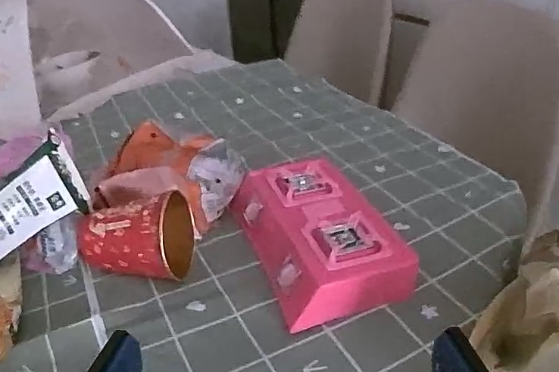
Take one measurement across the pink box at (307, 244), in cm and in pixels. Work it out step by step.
Actual size ≈ 10.2 cm
Edge pixels: (263, 265), (378, 212)
Size in the image = √((378 - 263)² + (265 - 212)²) = 127 px
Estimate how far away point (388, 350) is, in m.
0.309
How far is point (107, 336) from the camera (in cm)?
32.6
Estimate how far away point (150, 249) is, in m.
0.345
